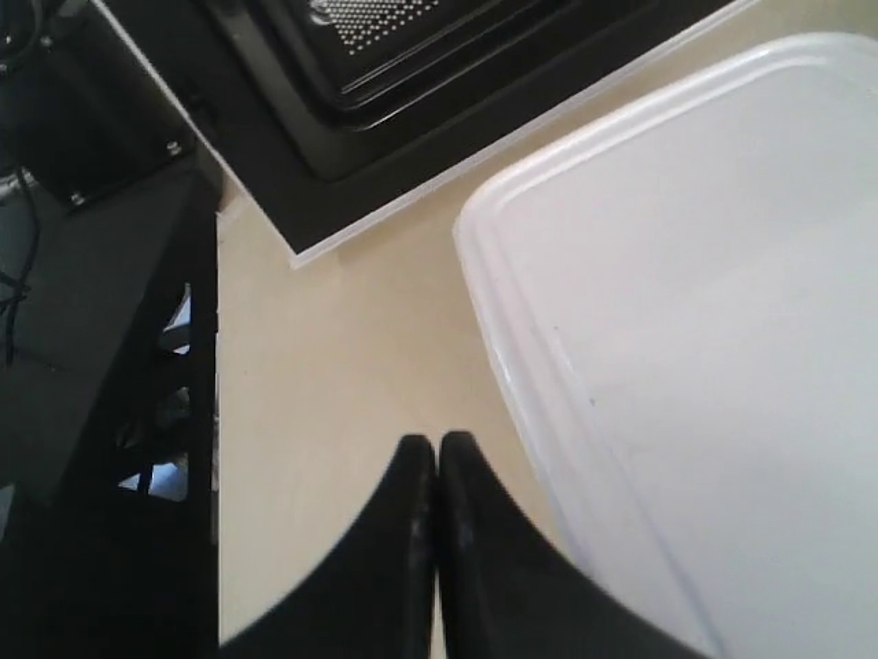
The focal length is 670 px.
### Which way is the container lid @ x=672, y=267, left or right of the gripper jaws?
Right

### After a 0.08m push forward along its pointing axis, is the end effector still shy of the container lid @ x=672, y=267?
Yep

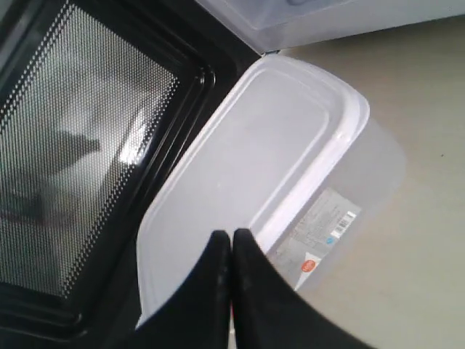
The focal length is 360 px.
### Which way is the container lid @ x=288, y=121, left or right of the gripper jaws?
Right

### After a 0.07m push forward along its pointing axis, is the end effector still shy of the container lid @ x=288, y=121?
Yep

